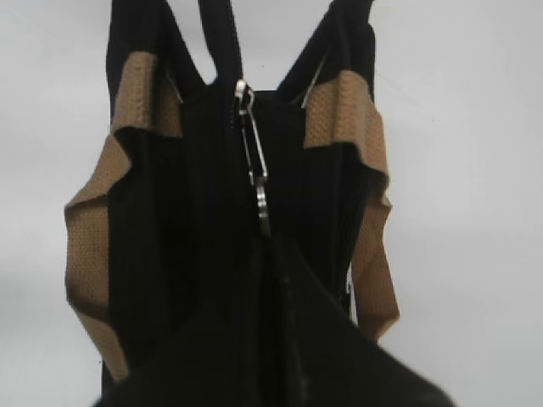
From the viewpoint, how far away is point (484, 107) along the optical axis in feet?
1.23

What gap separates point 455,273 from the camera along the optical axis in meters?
0.33

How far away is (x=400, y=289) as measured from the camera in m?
0.32

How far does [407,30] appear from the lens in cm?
37.9

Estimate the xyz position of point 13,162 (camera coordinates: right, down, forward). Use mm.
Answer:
(-181, -18, 292)

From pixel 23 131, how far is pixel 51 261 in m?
0.10

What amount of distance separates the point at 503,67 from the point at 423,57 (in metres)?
0.08

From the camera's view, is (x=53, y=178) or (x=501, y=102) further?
(x=501, y=102)

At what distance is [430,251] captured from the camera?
334mm

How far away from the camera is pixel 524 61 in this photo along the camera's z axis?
397mm

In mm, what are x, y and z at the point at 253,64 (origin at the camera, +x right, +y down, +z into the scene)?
(-16, -101, 342)

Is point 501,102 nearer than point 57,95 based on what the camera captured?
No

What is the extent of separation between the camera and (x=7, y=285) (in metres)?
0.28

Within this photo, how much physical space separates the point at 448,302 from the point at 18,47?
37.7 centimetres

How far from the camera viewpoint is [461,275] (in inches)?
13.17

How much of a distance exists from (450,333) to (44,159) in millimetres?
325

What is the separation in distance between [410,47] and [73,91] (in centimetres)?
28.3

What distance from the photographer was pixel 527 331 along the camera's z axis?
0.33 metres

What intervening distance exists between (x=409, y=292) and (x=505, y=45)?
255 millimetres

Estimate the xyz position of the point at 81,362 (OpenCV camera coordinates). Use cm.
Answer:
(-12.5, 11.4, 27.3)
